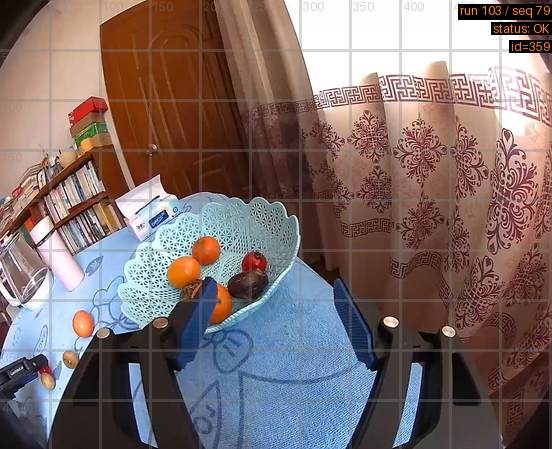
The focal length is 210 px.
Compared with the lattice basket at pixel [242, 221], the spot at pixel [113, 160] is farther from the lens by 0.68m.
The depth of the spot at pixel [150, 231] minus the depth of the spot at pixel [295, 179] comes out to -0.52m.
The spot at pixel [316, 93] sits 0.57m from the camera.
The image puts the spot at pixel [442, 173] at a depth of 0.33m.
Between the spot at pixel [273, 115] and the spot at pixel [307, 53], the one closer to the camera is the spot at pixel [307, 53].
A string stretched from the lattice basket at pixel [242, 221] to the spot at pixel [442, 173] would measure 0.41m.
